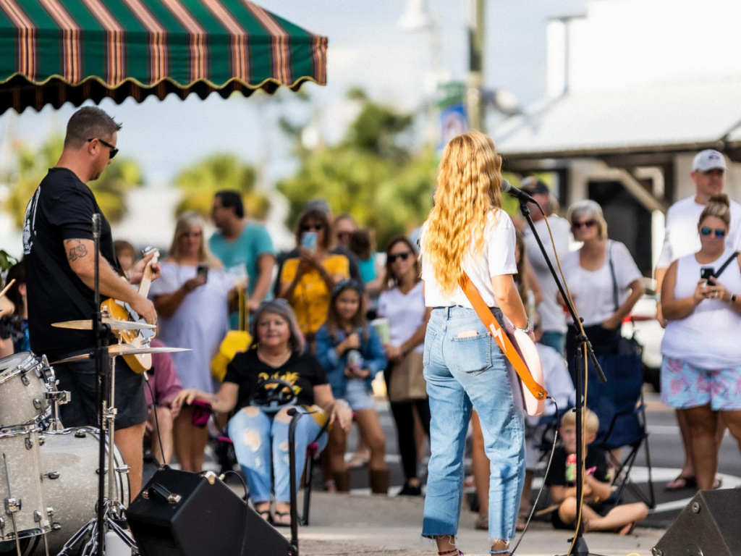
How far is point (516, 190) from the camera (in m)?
10.250
